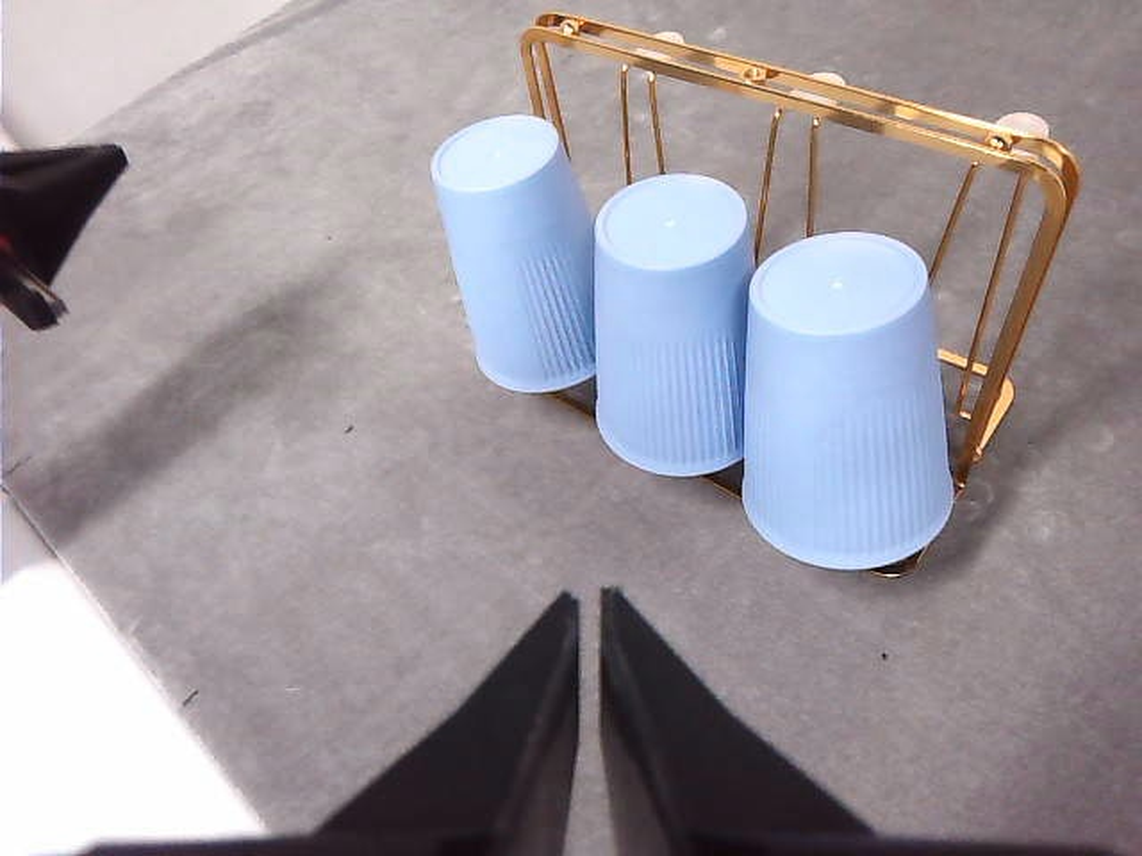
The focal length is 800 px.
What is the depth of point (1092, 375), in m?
0.392
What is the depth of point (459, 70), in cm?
67.8
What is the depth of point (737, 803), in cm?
7.0
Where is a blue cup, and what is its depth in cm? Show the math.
Pixel: (509, 197)
Edges: (491, 118), (558, 388)
Span in pixels = √((558 − 491)² + (388 − 118)²) = 278 px
Real span ≈ 12.2 cm
Depth = focal length × real span / span in pixels = 800 × 12.2 / 278 = 35.1 cm
